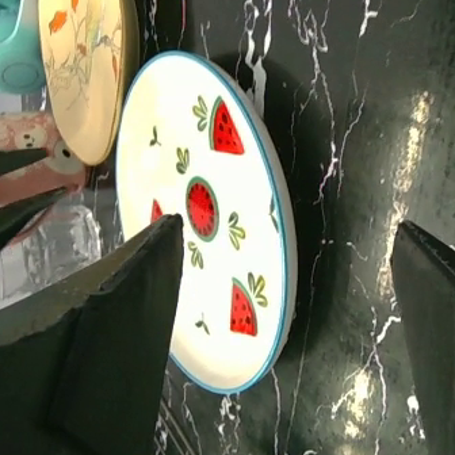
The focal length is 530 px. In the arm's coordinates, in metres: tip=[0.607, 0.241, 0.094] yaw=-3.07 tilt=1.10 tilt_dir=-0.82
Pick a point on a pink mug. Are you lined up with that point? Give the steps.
Pink mug: pixel (6, 130)
Where the gripper would land if it went straight down: (447, 192)
Gap right in the picture ≈ -0.402 m
Gap up in the picture ≈ 0.010 m
Picture right, in the arm's axes = (cos(yaw), sin(yaw)) = (cos(-3.07), sin(-3.07)) = (-0.997, -0.072)
Picture up, in the arm's axes = (-sin(yaw), cos(yaw)) = (0.072, -0.997)
Move = gap right × picture right + gap up × picture up = -0.402 × (-0.997, -0.072) + 0.010 × (0.072, -0.997) = (0.402, 0.019) m
Target = tip + move = (0.607, 0.241) + (0.402, 0.019) = (1.009, 0.260) m
Length of the move = √(0.402² + 0.019²) = 0.402 m
Lined up (within 0.02 m)? 0.402 ≥ 0.02, so no
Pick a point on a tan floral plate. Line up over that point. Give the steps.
Tan floral plate: pixel (90, 27)
Where the gripper would land if it went straight down: (447, 192)
Gap right in the picture ≈ -0.341 m
Gap up in the picture ≈ 0.096 m
Picture right, in the arm's axes = (cos(yaw), sin(yaw)) = (cos(-3.07), sin(-3.07)) = (-0.997, -0.072)
Picture up, in the arm's axes = (-sin(yaw), cos(yaw)) = (0.072, -0.997)
Move = gap right × picture right + gap up × picture up = -0.341 × (-0.997, -0.072) + 0.096 × (0.072, -0.997) = (0.347, -0.071) m
Target = tip + move = (0.607, 0.241) + (0.347, -0.071) = (0.954, 0.170) m
Length of the move = √(0.347² + (-0.071)²) = 0.354 m
Already lined up (within 0.02 m)? 0.354 ≥ 0.02, so no
